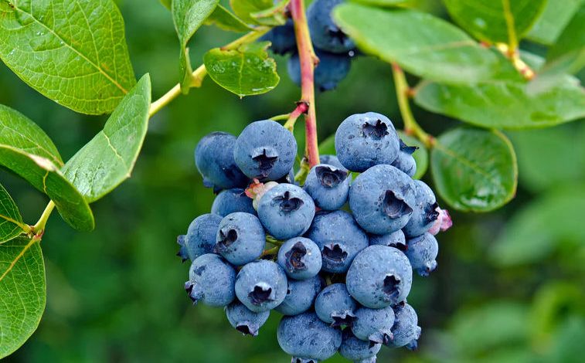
Is the berry stem at (202, 70) more in the foreground than the blueberry at (379, 276)?
No

Can you tell how far the surface at (195, 11) is from the camera, in cm? Just the number.
24.0

Tell me the distance between the camera and the green leaf at (421, 44). Give it in cm. Just the number.
21.5

